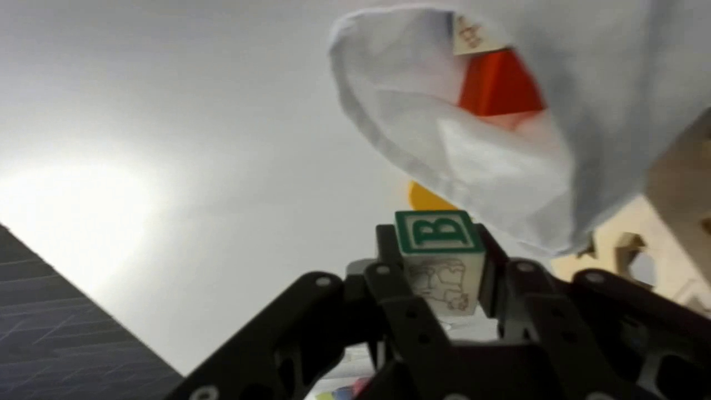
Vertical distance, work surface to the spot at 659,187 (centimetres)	7.6
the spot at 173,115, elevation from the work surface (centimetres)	0.0
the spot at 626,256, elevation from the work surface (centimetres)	9.2
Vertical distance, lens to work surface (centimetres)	22.8
